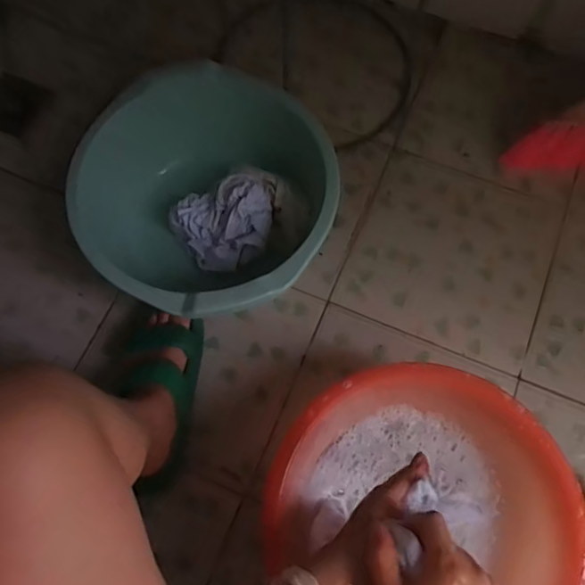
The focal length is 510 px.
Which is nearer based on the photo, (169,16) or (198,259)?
(198,259)

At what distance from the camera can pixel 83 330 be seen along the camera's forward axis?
78.4cm

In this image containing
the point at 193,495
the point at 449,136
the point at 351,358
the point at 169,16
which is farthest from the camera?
the point at 169,16

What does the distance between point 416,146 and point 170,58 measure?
499 millimetres

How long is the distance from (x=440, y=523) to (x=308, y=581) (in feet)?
0.364

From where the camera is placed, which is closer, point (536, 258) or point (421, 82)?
point (536, 258)

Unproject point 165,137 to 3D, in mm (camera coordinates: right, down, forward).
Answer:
(-197, -240, 794)

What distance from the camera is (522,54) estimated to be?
3.041 ft

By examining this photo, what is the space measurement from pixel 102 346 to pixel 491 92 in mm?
792

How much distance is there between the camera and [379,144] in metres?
0.893

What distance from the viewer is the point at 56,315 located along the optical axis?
0.829 meters

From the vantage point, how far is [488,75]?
3.029 ft

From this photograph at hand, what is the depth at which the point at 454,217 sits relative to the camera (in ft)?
2.762

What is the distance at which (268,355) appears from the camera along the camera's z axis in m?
0.762

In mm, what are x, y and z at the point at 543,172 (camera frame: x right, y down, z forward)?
(426, -204, 870)

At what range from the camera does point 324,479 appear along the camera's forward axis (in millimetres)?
658

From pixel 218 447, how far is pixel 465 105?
28.10 inches

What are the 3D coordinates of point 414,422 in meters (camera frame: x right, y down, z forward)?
(0.165, 0.176, 0.696)

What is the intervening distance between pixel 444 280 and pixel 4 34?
0.947 m

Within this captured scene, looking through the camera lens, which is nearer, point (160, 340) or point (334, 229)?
point (160, 340)

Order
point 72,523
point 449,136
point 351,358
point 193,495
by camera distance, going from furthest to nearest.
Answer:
point 449,136, point 351,358, point 193,495, point 72,523

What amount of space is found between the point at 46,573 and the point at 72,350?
1.708ft

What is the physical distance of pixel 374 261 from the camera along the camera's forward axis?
81.4 cm
